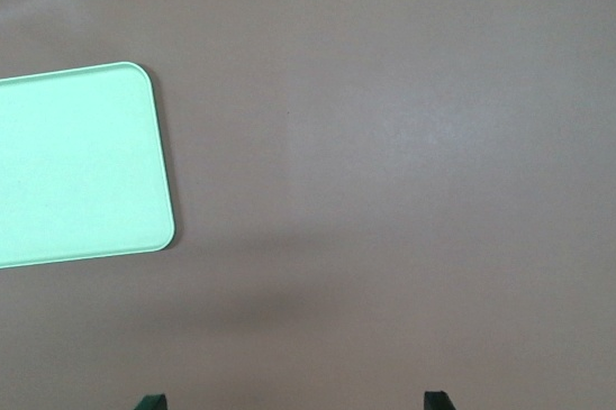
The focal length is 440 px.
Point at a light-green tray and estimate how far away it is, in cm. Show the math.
Position in the image: (66, 183)
Edge pixels: (49, 73), (70, 259)
Span in pixels = √((70 − 49)² + (259 − 73)²) = 187 px
True span ≈ 26.7 cm
Distance = focal length × true span ÷ span in pixels = 440 × 26.7 ÷ 187 = 62.8 cm
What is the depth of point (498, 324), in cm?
62.5
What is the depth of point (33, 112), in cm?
61.5
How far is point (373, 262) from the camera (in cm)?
62.3
